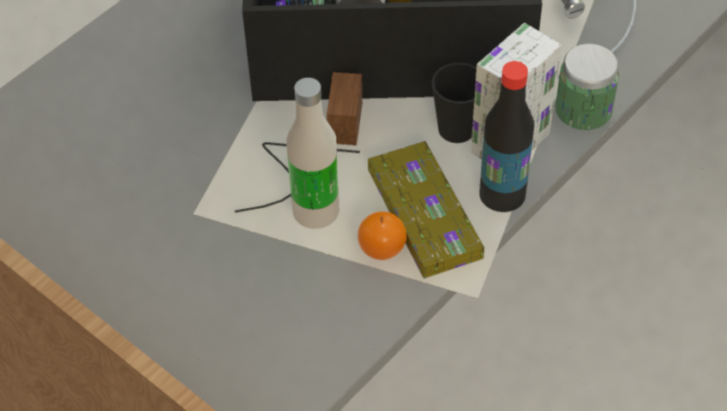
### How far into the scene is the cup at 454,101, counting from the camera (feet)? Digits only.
5.9

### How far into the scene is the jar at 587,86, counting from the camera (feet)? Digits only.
5.9

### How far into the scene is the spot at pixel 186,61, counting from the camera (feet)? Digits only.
6.5

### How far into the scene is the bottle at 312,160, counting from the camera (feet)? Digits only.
5.5

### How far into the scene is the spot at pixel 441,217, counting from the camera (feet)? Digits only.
5.8

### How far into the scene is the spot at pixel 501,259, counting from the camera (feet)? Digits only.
9.5

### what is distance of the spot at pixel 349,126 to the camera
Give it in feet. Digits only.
6.0

